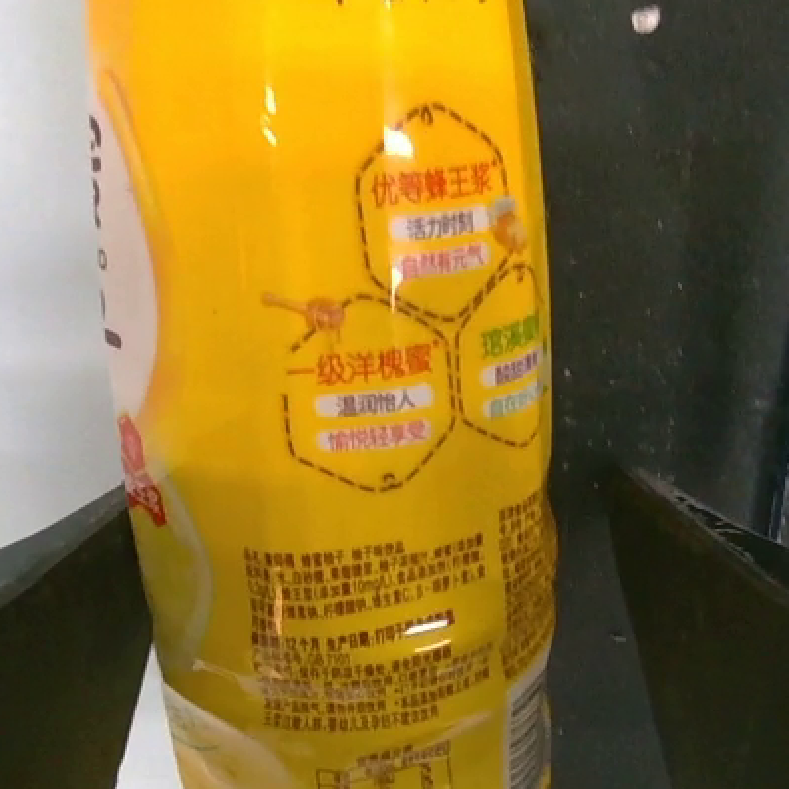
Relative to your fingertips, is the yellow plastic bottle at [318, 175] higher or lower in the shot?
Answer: Higher.
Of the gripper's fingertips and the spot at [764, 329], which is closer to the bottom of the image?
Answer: The gripper's fingertips.
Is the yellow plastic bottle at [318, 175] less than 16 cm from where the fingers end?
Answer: Yes.
